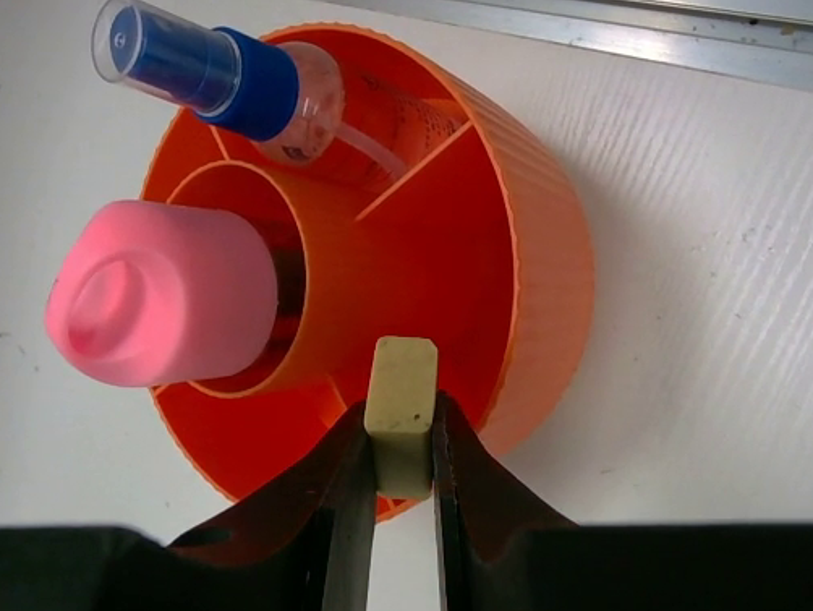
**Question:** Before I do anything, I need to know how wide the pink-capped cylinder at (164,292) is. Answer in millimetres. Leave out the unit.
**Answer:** 47

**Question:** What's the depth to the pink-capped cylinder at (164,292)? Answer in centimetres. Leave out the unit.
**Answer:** 13.2

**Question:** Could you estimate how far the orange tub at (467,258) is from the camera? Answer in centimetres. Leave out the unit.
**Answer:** 22.8

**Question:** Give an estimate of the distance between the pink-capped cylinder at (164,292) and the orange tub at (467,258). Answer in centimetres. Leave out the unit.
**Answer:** 11.9

